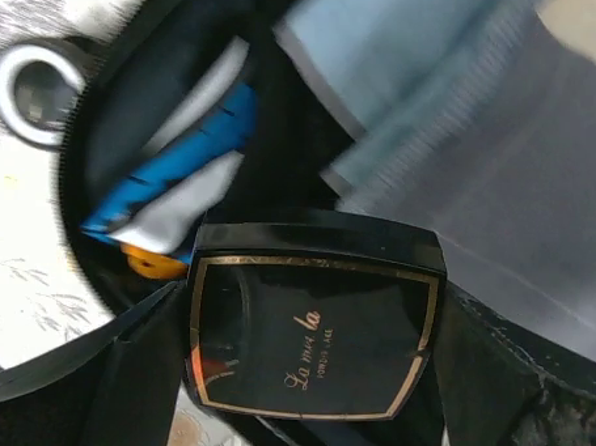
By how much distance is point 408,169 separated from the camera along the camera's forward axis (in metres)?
0.181

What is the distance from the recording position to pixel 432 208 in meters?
0.188

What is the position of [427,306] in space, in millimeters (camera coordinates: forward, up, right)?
(127, -21, 32)

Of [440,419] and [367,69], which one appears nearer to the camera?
[367,69]

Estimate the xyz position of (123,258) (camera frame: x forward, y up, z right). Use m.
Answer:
(0.206, -0.014, -0.069)

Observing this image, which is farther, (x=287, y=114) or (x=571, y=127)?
(x=287, y=114)

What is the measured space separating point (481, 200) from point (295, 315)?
0.093m

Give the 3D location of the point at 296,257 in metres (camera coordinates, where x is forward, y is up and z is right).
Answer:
(0.121, -0.008, 0.000)

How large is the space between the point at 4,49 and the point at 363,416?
0.228 m

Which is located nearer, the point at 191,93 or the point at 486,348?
the point at 486,348

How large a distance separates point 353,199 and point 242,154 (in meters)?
0.048

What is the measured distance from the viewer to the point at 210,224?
0.130m

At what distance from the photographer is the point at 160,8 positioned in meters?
0.178

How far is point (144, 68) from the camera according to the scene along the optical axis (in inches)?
7.32

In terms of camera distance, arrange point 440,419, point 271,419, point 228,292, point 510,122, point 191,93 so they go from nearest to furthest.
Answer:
point 228,292 → point 510,122 → point 191,93 → point 271,419 → point 440,419

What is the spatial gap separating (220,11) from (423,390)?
0.189 metres

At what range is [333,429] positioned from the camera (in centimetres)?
23.8

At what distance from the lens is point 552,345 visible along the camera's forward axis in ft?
0.301

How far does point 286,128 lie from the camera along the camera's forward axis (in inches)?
7.97

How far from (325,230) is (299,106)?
0.085 m

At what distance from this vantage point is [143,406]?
10.0cm

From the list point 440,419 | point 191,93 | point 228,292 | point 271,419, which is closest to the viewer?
point 228,292

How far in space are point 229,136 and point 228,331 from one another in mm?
95
